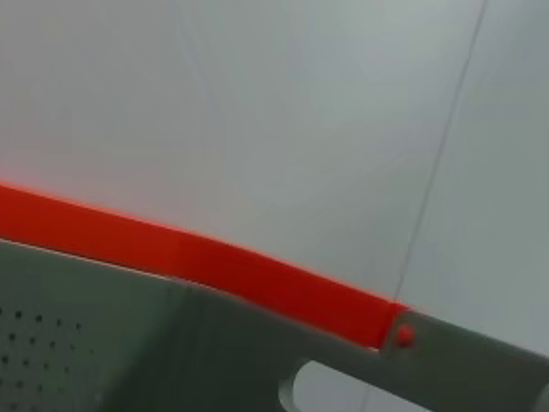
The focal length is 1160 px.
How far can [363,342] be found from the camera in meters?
0.505

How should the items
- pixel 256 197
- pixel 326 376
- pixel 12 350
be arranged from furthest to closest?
1. pixel 326 376
2. pixel 256 197
3. pixel 12 350

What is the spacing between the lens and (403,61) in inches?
25.76

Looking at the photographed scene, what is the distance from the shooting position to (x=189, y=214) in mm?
577

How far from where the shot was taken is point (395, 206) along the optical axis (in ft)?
2.226

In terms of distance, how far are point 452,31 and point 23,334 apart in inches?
12.32

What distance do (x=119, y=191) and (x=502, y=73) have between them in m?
0.283

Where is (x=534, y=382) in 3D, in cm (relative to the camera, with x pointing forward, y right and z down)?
(43.4, 9.7, 6.6)

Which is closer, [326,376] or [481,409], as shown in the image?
[481,409]

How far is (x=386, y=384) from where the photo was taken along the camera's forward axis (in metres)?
0.491

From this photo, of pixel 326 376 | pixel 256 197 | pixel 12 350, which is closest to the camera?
pixel 12 350

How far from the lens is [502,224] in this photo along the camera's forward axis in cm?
75.3

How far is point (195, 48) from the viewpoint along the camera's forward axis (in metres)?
0.555

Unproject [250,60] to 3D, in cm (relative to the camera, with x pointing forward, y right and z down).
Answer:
(58.0, -1.2, -7.3)

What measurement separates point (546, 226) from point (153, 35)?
0.356m

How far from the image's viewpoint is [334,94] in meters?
0.624

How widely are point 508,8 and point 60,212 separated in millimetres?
326

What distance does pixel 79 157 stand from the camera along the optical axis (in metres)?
0.527

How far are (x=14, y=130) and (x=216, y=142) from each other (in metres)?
0.112

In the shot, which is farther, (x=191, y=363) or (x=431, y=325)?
(x=191, y=363)

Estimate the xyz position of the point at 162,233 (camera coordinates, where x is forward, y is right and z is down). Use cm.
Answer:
(55.1, -5.3, 1.3)

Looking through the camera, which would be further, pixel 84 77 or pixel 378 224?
pixel 378 224

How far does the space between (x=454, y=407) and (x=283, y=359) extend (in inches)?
3.82
